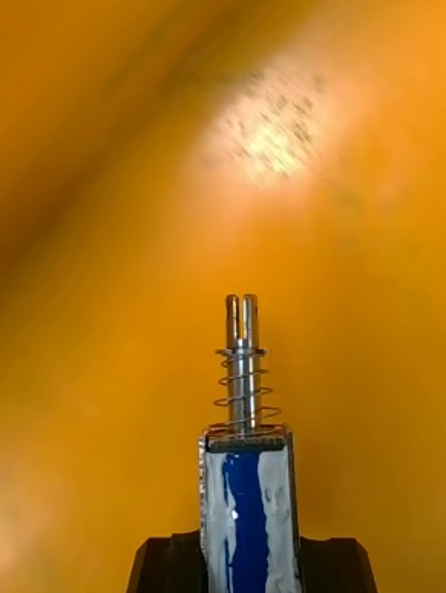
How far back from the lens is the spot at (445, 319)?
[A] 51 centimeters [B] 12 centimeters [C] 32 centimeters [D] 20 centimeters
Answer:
[B] 12 centimeters
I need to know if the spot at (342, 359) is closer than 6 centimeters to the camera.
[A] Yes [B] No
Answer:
[B] No
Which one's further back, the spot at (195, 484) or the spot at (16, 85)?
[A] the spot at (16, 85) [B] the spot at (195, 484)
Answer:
[B] the spot at (195, 484)
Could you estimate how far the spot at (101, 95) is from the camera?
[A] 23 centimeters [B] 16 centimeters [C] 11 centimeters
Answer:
[C] 11 centimeters
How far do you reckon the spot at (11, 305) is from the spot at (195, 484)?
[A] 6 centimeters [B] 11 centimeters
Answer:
[A] 6 centimeters
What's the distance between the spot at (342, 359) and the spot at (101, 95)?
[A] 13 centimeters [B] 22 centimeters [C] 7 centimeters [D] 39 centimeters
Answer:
[C] 7 centimeters
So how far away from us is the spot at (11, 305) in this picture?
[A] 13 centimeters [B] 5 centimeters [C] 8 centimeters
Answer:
[A] 13 centimeters
